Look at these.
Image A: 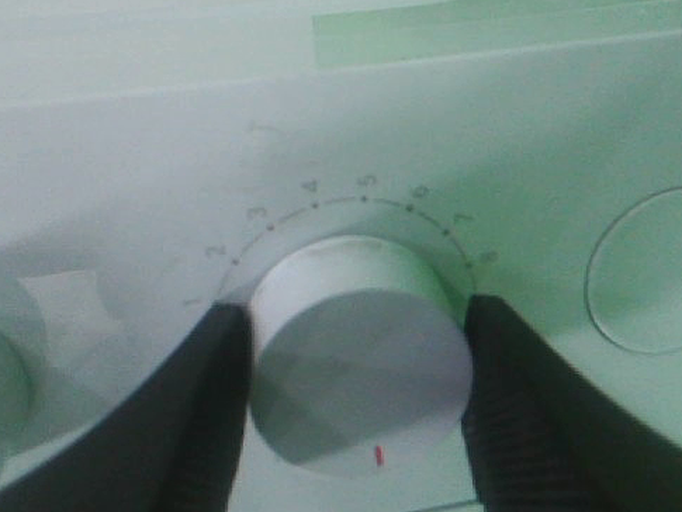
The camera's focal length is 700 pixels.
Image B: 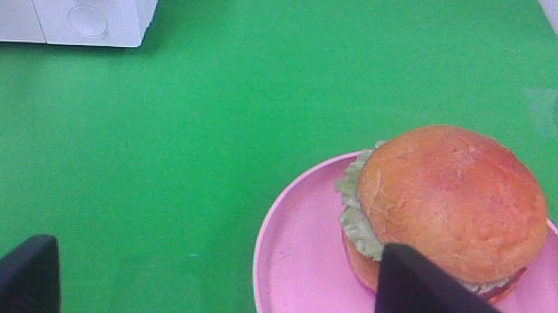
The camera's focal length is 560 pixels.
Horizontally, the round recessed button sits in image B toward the left.
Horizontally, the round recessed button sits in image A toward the right.
